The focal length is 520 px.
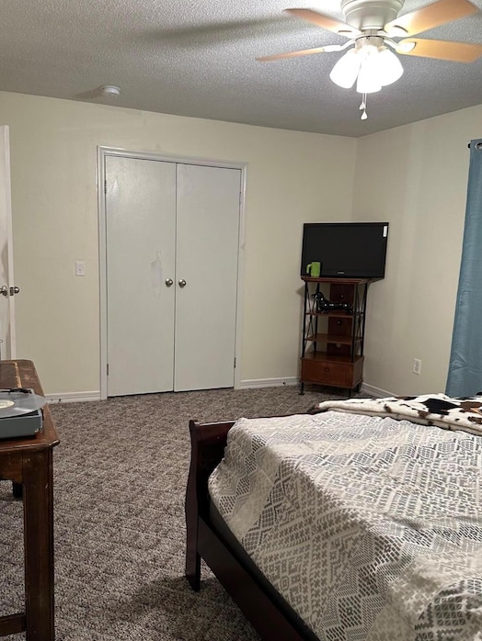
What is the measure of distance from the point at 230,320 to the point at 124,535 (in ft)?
8.73

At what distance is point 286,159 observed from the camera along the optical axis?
15.4 feet

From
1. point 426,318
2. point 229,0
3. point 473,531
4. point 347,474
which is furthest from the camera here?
point 426,318

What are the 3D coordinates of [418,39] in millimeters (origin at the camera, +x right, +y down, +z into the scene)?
(742, -1173, 2239)

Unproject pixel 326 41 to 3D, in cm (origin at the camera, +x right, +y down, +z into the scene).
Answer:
(44, -145, 277)

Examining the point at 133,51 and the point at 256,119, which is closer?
the point at 133,51

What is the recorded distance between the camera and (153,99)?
381 cm

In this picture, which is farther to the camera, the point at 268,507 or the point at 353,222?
the point at 353,222

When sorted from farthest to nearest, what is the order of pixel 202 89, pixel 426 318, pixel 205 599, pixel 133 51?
1. pixel 426 318
2. pixel 202 89
3. pixel 133 51
4. pixel 205 599

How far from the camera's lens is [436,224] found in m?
4.08

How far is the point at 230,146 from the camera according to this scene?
4.48 metres

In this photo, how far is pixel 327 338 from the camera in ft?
15.6

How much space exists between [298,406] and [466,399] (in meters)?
2.13

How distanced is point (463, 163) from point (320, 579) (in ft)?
11.3

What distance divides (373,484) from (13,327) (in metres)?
2.45

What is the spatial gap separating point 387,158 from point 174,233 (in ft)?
6.36

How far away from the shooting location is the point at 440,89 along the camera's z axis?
3387 millimetres

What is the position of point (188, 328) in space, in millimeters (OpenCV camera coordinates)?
(-465, 70, 4556)

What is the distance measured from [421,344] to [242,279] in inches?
63.3

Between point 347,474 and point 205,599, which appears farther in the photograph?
point 205,599

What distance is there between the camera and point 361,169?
488cm

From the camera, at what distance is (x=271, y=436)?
1.70 metres

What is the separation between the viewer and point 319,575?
123 cm
